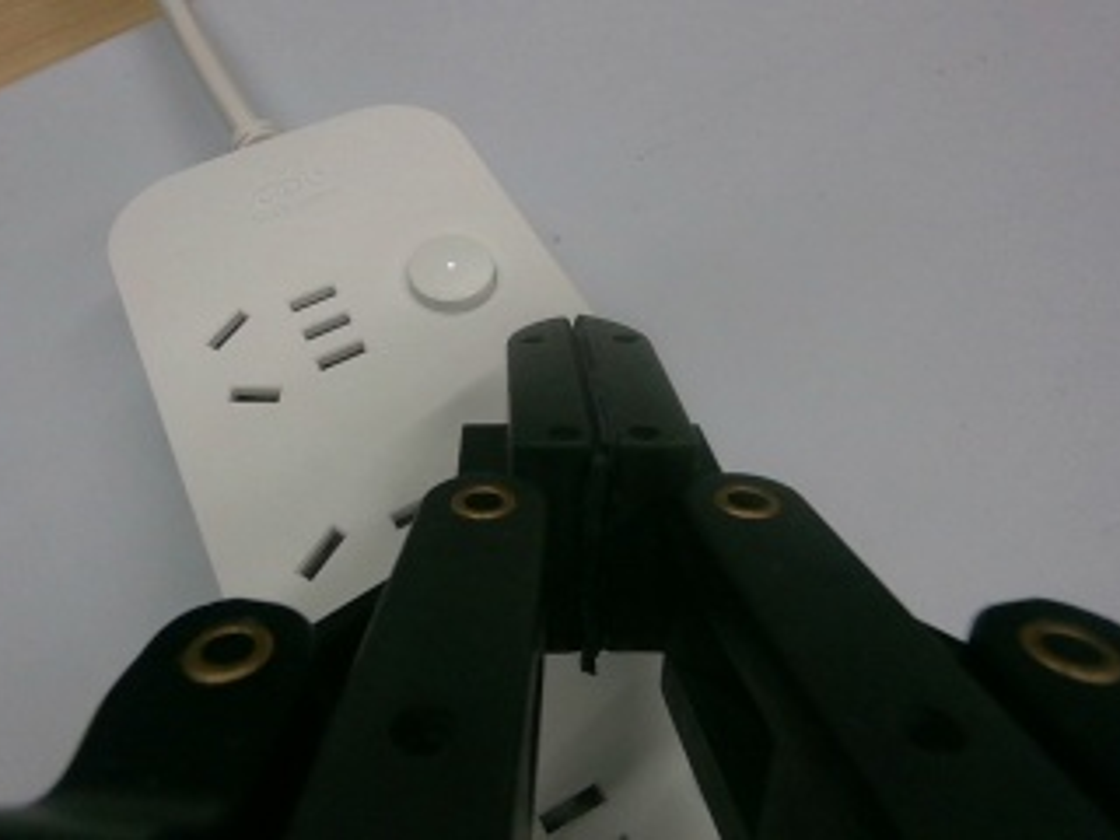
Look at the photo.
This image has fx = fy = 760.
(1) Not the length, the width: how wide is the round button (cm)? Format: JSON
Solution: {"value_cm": 1.4}
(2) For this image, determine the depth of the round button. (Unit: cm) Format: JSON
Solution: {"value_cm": 12.3}
